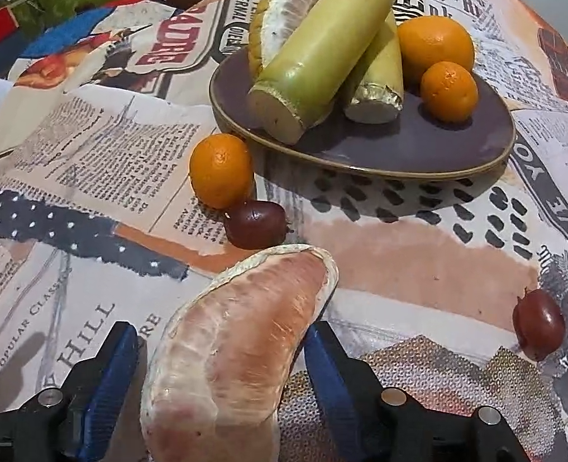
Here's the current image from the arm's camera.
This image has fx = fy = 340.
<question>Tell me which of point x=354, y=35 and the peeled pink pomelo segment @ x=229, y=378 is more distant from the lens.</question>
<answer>Point x=354, y=35.</answer>
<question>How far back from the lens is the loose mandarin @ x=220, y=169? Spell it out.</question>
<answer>Fourteen centimetres.</answer>
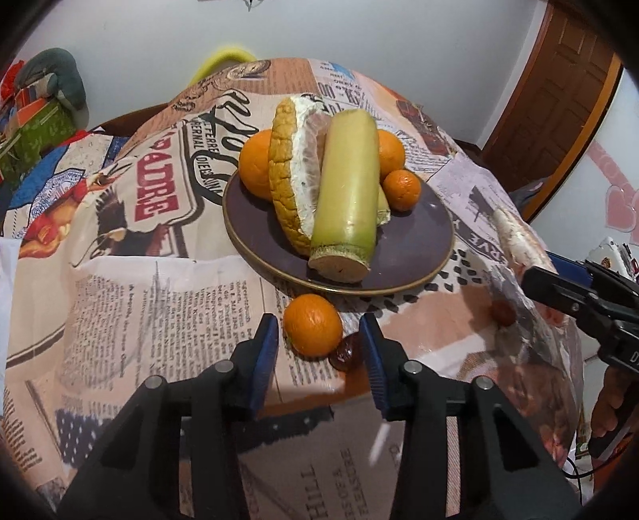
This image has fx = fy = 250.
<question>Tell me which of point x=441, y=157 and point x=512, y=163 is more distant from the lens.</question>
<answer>Point x=512, y=163.</answer>
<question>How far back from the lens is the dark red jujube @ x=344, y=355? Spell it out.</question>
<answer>Thirteen centimetres.</answer>
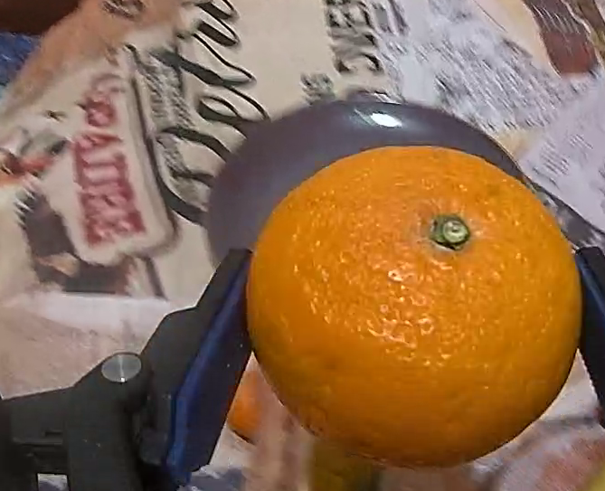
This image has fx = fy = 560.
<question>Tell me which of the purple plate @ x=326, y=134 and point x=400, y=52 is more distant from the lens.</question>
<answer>Point x=400, y=52.</answer>
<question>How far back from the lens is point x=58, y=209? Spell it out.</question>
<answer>Thirty-three centimetres.</answer>
